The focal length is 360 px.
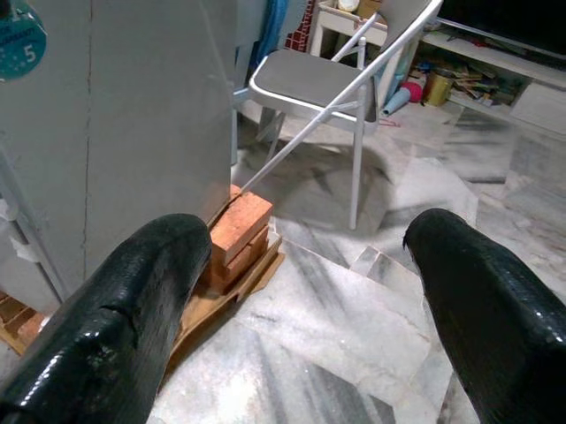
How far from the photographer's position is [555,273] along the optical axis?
3.836 ft

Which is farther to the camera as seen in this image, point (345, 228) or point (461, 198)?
point (461, 198)

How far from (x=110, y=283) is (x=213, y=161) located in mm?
710

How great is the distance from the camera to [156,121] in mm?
520

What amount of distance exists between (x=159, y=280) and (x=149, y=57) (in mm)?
466

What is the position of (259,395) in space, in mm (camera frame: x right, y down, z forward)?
(-49, 413, 788)

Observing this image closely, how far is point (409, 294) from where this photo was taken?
1.03m

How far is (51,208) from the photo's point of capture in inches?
16.10

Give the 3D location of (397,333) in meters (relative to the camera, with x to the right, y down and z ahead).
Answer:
(0.303, 0.329, 0.937)

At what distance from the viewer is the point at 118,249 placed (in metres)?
0.07

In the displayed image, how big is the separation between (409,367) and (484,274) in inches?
36.80

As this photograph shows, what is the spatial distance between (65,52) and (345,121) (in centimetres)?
72.4

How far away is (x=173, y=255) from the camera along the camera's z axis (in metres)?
0.08

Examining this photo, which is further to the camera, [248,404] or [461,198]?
[461,198]

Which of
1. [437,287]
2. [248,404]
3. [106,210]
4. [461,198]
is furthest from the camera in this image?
[461,198]

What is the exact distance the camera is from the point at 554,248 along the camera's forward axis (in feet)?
4.12

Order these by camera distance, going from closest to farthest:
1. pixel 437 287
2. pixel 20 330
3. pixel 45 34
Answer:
pixel 437 287 → pixel 45 34 → pixel 20 330

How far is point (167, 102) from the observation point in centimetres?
52.8

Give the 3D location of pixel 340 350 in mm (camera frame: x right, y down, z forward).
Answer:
(144, 352, 885)

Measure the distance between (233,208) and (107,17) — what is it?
0.57 m

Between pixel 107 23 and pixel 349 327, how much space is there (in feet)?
2.73

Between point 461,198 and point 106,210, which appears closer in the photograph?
point 106,210

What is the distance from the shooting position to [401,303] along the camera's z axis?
1.00m
